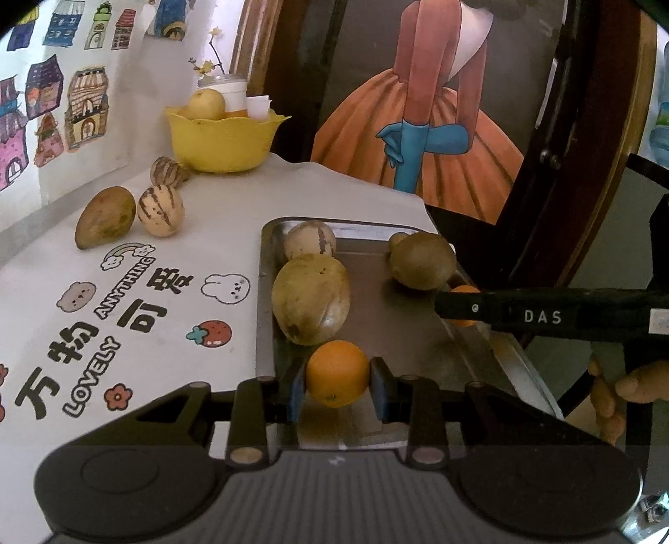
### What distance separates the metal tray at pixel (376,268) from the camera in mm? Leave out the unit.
310

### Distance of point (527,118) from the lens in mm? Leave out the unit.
662

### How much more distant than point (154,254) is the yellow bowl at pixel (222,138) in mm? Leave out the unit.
132

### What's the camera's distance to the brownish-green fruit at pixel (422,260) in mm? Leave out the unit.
266

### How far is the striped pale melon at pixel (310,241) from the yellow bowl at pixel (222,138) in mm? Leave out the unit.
255

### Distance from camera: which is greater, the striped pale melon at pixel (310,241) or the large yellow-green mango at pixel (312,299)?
striped pale melon

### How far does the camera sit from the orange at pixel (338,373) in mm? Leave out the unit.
135

